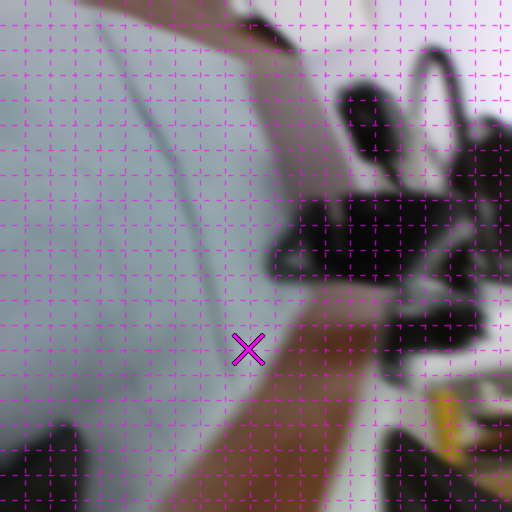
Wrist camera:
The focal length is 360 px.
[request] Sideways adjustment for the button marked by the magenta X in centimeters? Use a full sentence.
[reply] The lateral shift required before the jaws line up with the button marked by the magenta X is 0.9 cm to the right.
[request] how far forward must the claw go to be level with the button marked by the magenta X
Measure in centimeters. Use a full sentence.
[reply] Measured along the approach axis, the fingertips are short of the button marked by the magenta X by 9.7 cm.
